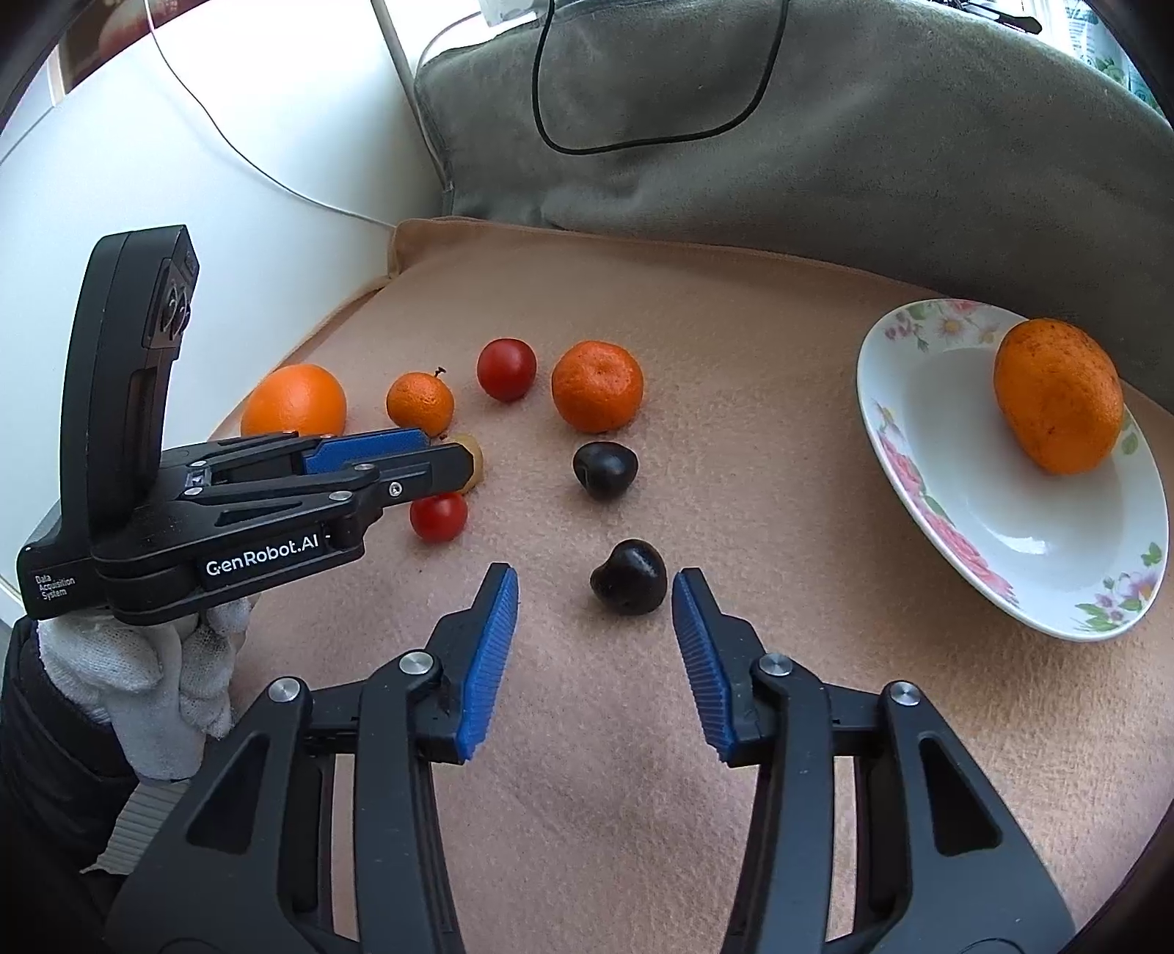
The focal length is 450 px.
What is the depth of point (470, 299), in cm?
31.8
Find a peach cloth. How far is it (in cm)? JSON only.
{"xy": [596, 826], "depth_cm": 10.0}
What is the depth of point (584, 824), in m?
0.101
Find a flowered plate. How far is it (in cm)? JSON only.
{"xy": [955, 485], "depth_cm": 13.3}
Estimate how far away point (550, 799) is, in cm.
10.9
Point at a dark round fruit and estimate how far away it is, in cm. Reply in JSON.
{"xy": [629, 584], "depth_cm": 13.8}
